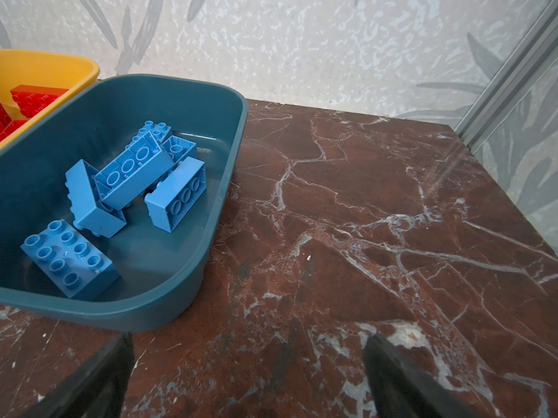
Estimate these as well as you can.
Operator: wrist camera: gripper needs up or down to point at the blue tub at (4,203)?
Robot: Up.
Operator: how far r the fingers from the blue lego at (76,266)
Robot: About 0.139 metres.
Operator: Which side would I find the blue tub on relative to my fingers, left or right?
Robot: Left.
Operator: The blue tub is how far from the camera?
Robot: About 0.169 metres.
